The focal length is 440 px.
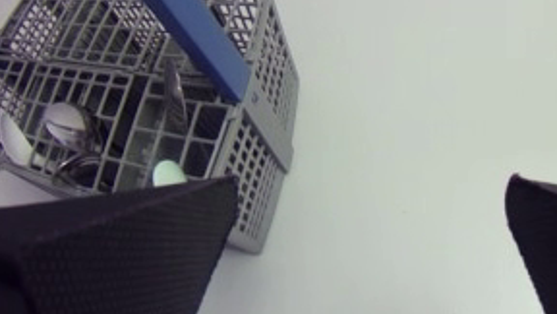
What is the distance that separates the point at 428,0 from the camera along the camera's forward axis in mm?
349

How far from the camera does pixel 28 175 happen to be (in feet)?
0.773

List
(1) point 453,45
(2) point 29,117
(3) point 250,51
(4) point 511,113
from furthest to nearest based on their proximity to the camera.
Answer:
(1) point 453,45 > (4) point 511,113 > (2) point 29,117 > (3) point 250,51

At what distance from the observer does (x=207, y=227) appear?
0.096 metres

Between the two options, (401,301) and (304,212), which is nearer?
(401,301)

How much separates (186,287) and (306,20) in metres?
0.322

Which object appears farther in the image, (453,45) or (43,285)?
(453,45)

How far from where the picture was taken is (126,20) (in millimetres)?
261

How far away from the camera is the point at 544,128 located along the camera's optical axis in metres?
0.287

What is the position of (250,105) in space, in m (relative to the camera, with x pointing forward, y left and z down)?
(0.225, 0.015, -0.026)

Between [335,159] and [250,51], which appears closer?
[250,51]

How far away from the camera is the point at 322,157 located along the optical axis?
1.062 ft

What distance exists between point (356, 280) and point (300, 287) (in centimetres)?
3.8

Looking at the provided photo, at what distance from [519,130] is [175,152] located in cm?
24.1

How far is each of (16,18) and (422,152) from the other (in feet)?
1.078

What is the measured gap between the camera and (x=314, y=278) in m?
0.295

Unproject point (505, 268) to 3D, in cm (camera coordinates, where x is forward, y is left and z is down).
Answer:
(26.4, -14.8, 8.1)

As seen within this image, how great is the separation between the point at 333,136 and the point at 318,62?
0.067m

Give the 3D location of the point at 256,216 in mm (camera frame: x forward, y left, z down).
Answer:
(282, 15, 38)

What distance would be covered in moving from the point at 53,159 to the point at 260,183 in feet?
0.418

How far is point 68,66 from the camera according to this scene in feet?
0.835

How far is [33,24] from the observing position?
282mm

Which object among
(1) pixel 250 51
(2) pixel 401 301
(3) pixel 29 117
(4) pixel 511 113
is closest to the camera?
(1) pixel 250 51
